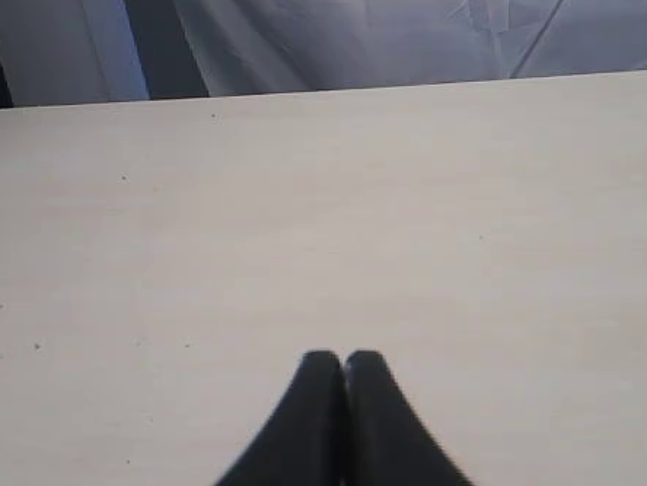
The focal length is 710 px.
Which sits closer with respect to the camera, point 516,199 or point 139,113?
point 516,199

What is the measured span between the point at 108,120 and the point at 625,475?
20.68 inches

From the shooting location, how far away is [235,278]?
0.444 m

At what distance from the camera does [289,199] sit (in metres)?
0.515

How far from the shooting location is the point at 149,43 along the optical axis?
3.007 feet

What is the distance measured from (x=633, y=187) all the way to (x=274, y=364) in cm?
27.2

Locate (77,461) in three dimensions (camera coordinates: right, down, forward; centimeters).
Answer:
(-11.4, 10.1, 34.2)

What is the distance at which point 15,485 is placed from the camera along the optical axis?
1.099 feet

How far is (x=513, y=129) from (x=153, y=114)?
32.5 cm

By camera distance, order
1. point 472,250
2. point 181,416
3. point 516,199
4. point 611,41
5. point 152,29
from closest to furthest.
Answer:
point 181,416
point 472,250
point 516,199
point 611,41
point 152,29

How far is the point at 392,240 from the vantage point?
0.460 metres

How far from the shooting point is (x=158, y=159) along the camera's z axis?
0.587m

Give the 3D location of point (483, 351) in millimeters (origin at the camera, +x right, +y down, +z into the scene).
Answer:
(82, 55, 371)

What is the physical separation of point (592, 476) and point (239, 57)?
0.701m

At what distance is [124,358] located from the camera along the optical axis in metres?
0.395

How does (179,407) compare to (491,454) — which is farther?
(179,407)

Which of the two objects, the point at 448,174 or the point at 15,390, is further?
the point at 448,174

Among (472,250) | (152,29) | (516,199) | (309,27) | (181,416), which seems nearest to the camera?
(181,416)

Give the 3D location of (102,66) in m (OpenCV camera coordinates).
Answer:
(-0.286, -0.229, 0.930)

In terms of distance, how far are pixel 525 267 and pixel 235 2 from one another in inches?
22.14

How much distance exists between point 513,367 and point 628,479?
7.5 cm

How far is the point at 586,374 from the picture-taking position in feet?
1.151

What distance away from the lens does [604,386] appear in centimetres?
34.4
